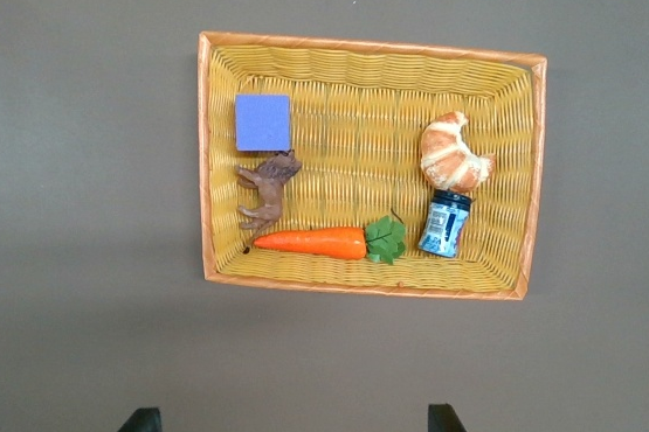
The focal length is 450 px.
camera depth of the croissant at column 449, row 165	21.1 in.
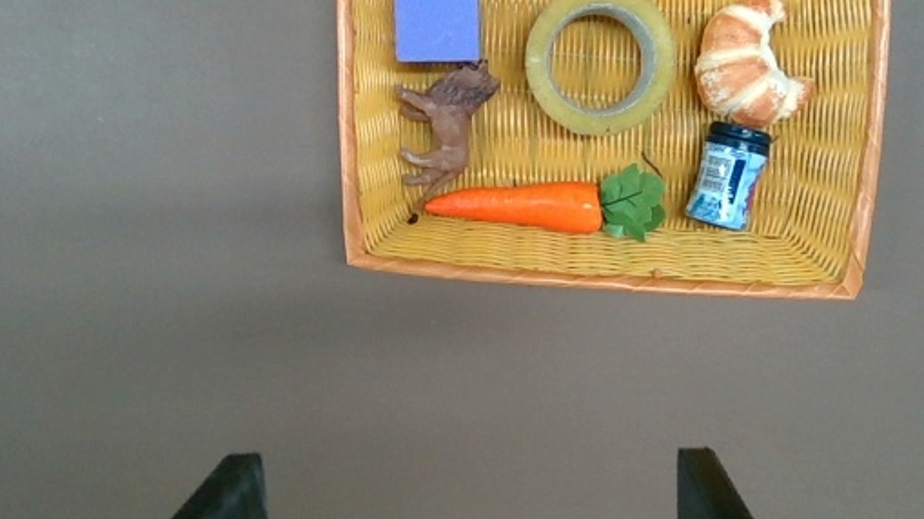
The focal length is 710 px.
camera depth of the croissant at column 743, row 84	20.5 in.
